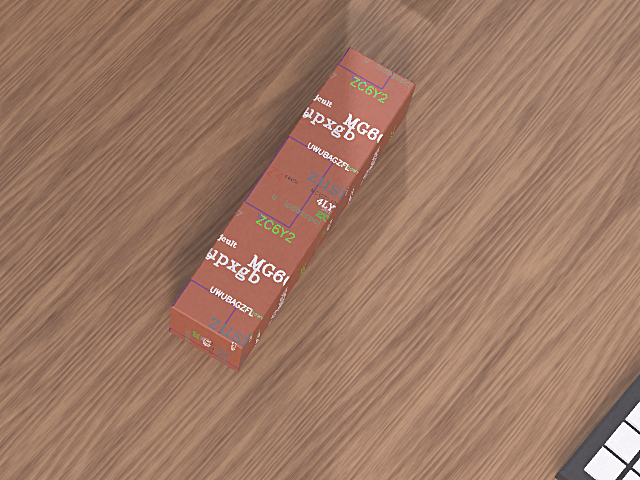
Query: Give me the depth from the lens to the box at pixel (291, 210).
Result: Approximately 97.3 cm.
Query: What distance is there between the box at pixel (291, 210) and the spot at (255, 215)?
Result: Somewhere around 2.0 cm.
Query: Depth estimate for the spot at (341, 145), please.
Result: Roughly 99.2 cm from the viewpoint.
